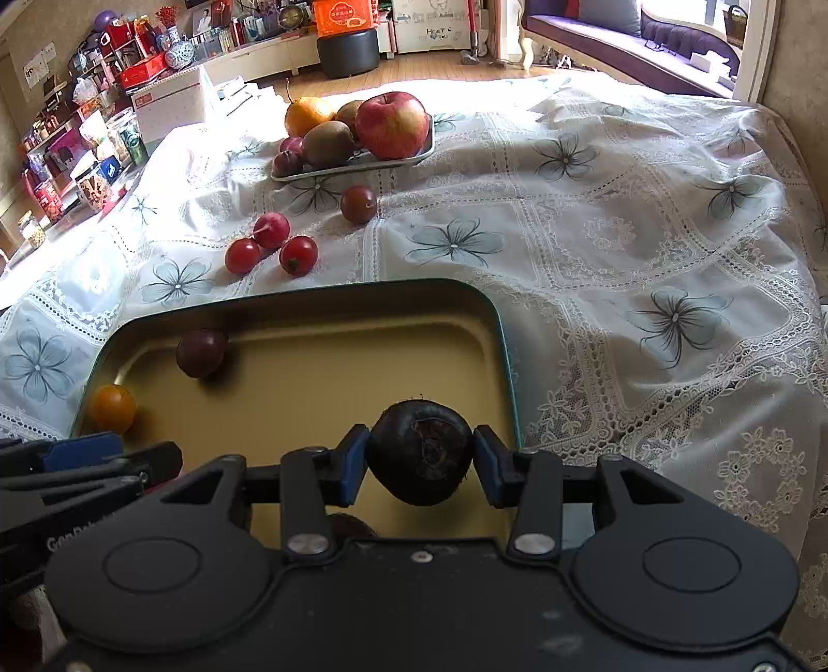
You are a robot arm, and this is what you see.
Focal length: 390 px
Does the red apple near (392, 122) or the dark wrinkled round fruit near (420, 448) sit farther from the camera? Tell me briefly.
The red apple is the more distant one.
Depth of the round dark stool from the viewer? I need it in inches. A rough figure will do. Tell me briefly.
Around 74 inches.
